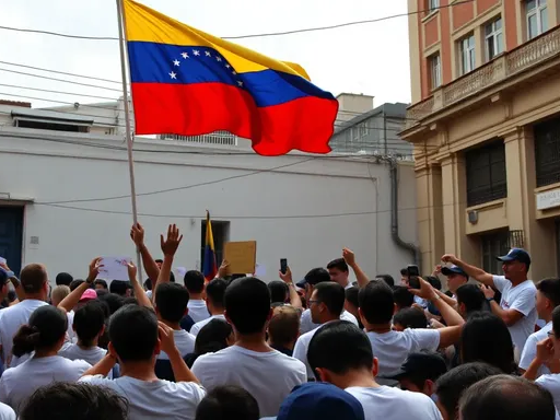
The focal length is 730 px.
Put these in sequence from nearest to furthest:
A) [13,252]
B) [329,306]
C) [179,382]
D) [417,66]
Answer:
[179,382] → [329,306] → [13,252] → [417,66]

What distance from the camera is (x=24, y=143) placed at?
18259 mm

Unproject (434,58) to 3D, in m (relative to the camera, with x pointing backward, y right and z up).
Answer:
(-23.63, 4.99, 4.88)

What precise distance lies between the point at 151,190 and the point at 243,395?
17.3 meters

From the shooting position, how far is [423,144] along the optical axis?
23.1 m

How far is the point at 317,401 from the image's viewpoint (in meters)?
2.20

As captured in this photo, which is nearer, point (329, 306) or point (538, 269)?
point (329, 306)

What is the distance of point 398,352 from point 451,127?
60.0ft

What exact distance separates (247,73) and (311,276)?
2.53m

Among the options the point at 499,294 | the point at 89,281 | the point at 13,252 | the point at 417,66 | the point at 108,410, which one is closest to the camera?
the point at 108,410

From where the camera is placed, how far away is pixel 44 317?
4.02 m

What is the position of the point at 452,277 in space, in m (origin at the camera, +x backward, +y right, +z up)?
(-7.49, 1.76, -0.69)

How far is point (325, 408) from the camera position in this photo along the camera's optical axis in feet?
7.18

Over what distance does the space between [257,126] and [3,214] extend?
12107 mm

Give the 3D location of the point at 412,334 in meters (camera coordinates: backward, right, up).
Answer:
(-4.52, 0.82, -0.76)

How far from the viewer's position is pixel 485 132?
20.3m

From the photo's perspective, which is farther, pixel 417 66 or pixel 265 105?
pixel 417 66

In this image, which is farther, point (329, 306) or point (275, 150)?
point (275, 150)

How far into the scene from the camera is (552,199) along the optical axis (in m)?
18.0

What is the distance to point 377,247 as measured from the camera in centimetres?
2235

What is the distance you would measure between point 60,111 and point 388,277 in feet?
58.8

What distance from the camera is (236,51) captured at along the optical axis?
8174mm

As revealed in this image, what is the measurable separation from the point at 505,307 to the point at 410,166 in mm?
17390
